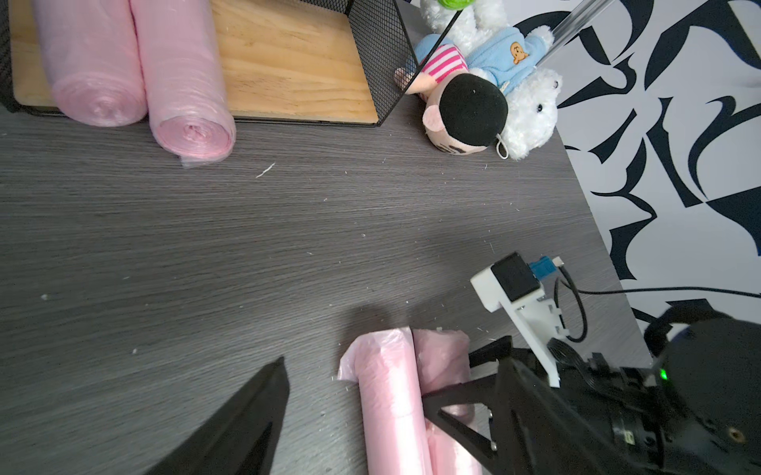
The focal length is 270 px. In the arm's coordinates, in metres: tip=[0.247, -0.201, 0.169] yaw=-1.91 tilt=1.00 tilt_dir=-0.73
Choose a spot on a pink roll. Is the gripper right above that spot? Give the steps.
Pink roll: pixel (191, 119)
Going straight down, the gripper lands at: (293, 366)
Gap right in the picture ≈ -0.101 m
Gap up in the picture ≈ 0.149 m
Picture right, in the arm's axes = (cos(yaw), sin(yaw)) = (cos(-1.91), sin(-1.91)) = (-0.333, -0.943)
Picture up, in the arm's axes = (-sin(yaw), cos(yaw)) = (0.943, -0.333)
Move = gap right × picture right + gap up × picture up = -0.101 × (-0.333, -0.943) + 0.149 × (0.943, -0.333) = (0.174, 0.046) m
Goal = tip + move = (0.247, -0.201) + (0.174, 0.046) = (0.421, -0.155) m
Distance to move = √(0.174² + 0.046²) = 0.180 m
Lined up (within 0.02 m)? 0.180 ≥ 0.02, so no
